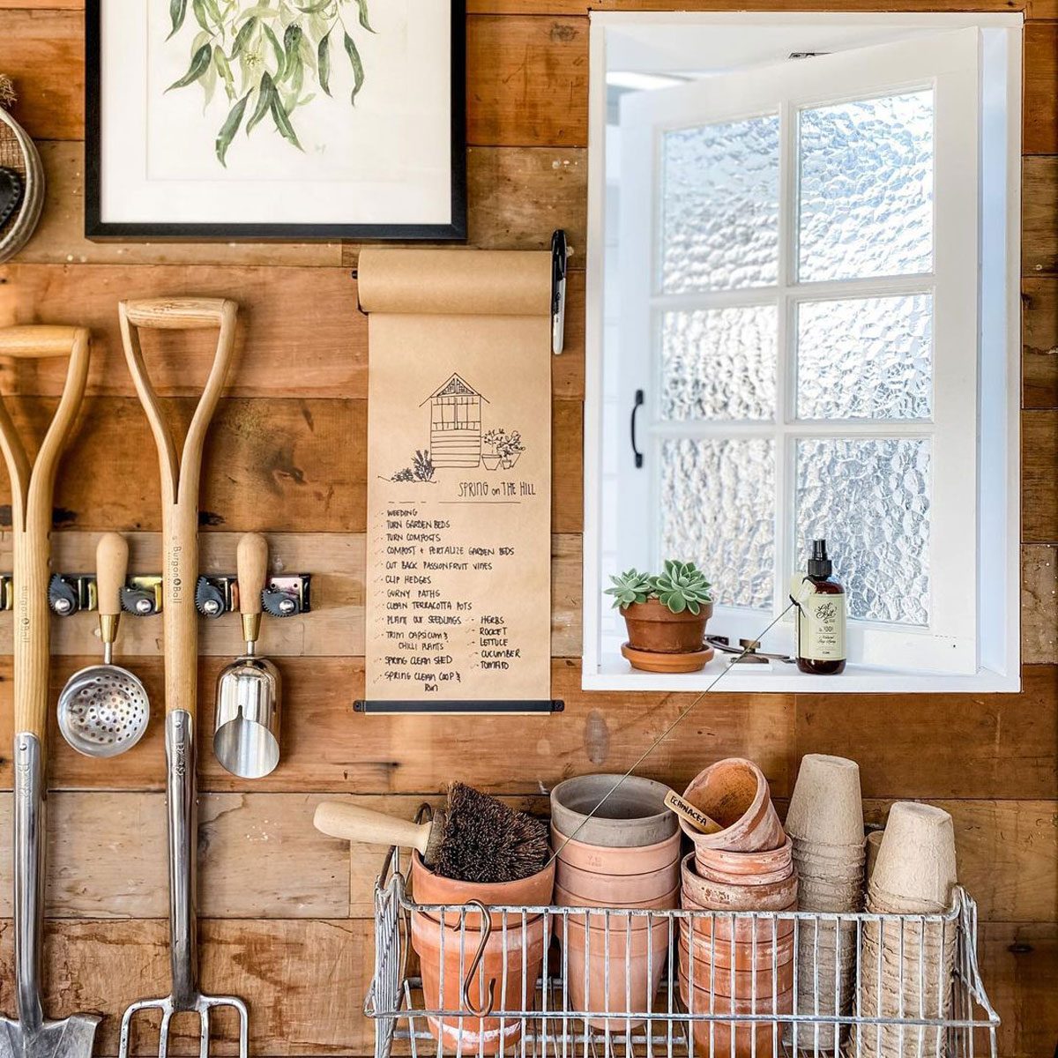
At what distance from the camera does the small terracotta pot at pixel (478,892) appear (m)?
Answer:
1.28 metres
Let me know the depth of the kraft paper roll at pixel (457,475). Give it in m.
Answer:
1.44 metres
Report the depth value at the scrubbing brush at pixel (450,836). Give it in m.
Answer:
1.30 metres
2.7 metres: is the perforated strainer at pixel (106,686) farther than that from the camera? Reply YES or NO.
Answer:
NO
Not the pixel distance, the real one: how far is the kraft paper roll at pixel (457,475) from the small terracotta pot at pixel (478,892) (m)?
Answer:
0.47 metres
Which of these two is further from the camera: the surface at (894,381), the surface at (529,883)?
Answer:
the surface at (894,381)
